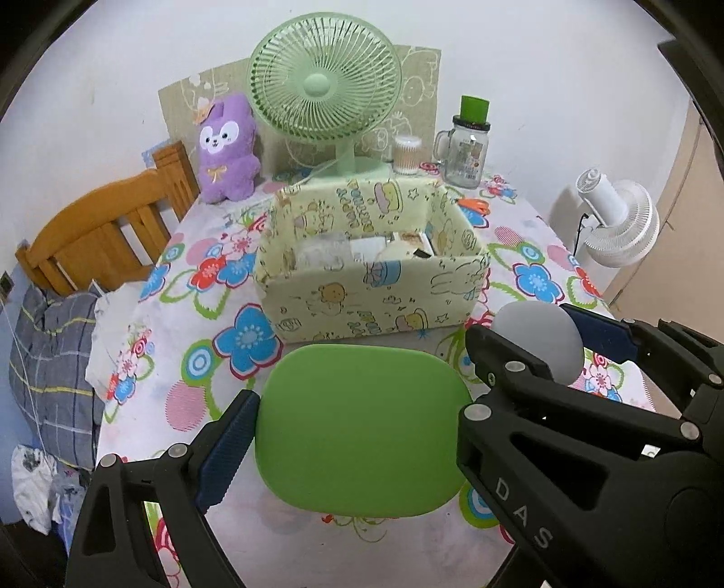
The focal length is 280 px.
Compare pixel <430, 303> with the flat green case @ <362, 429>: which one is closer to the camera?
Answer: The flat green case @ <362, 429> is closest.
Compare pixel <587, 188> with pixel <162, 143>: which one is closer to the camera?
Answer: Pixel <162, 143> is closest.
Compare pixel <295, 272> with pixel <464, 296>: which one is closer to the camera?
Answer: Pixel <295, 272> is closest.
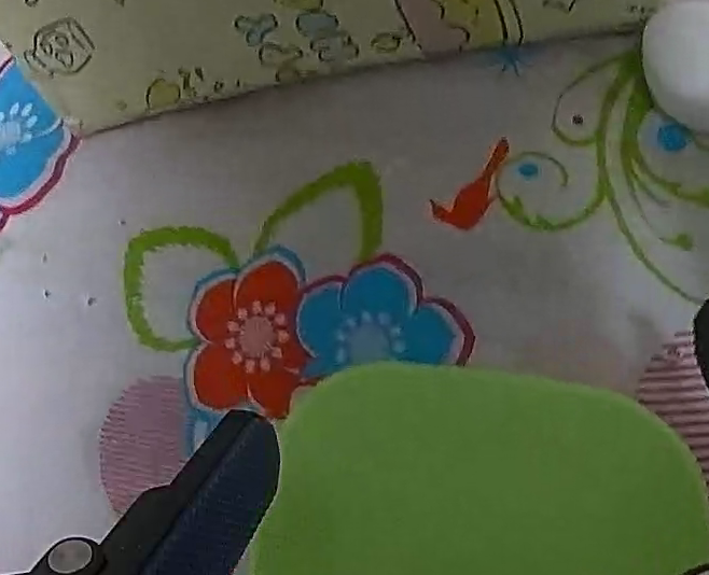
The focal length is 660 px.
Compare pixel <621, 401> with pixel <488, 97>: which one is closer to the camera?
Answer: Pixel <621, 401> is closest.
Compare pixel <506, 350> with pixel <642, 3>: which one is closer to the camera?
Answer: Pixel <506, 350> is closest.
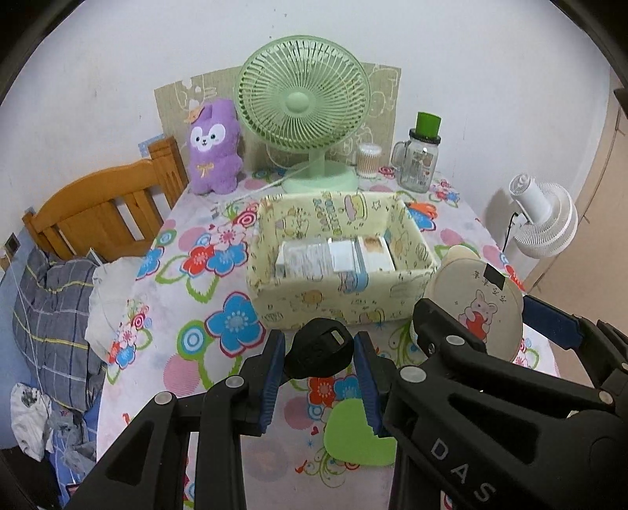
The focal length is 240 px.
Compare the small black gadget @ <319, 349> with pixel <223, 265>: which one is closer to the camera?
Answer: The small black gadget @ <319, 349> is closest.
Compare the flowered worktop @ <177, 353> with pixel <276, 256>: which one is closer to the camera?
Answer: The flowered worktop @ <177, 353> is closest.
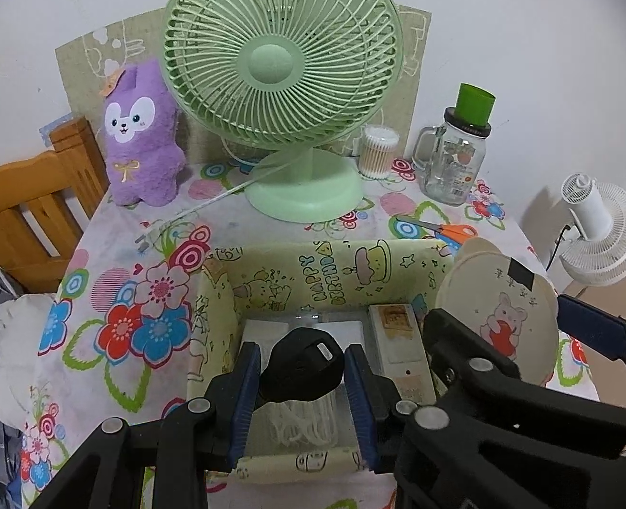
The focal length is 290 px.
Compare pixel <442, 164> with the yellow cartoon-print box @ <296, 271>: which one is closer to the camera?
Answer: The yellow cartoon-print box @ <296, 271> is closest.
Compare pixel <131, 368> with pixel <451, 276>: which one is closer to the camera?
Answer: Pixel <451, 276> is closest.
